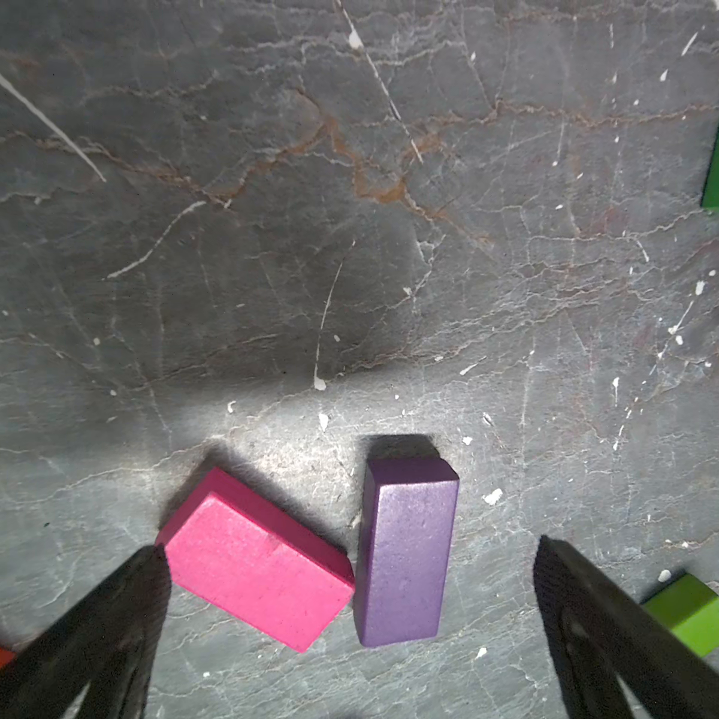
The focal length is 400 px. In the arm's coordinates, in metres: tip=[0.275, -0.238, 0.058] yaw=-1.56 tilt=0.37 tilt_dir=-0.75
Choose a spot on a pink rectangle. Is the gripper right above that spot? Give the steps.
Pink rectangle: pixel (244, 555)
Going straight down, the gripper lands at: (319, 476)
Error right in the image: about -0.025 m
Error up in the image: about -0.014 m
Image right, in the arm's axes = (cos(yaw), sin(yaw)) = (cos(-1.56), sin(-1.56)) = (0.011, -1.000)
Image up, in the arm's axes = (-sin(yaw), cos(yaw)) = (1.000, 0.011)
Move = error right * image right + error up * image up = -0.025 * (0.011, -1.000) + (-0.014) * (1.000, 0.011) = (-0.014, 0.025) m
Target = tip + move = (0.275, -0.238) + (-0.014, 0.025) = (0.261, -0.213) m
Distance to move = sqrt((-0.014)^2 + 0.025^2) = 0.029 m
Lined up (within 0.02 m)? 0.029 >= 0.02, so no
